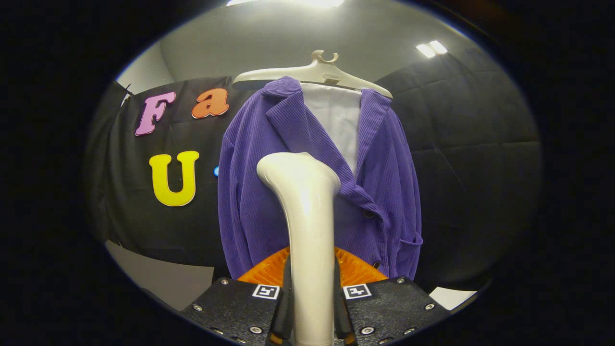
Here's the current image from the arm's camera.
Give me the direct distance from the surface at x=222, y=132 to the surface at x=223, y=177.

approximately 66.0 cm

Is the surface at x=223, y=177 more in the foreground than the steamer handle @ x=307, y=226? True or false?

false

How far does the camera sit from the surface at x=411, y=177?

approximately 27.9 cm

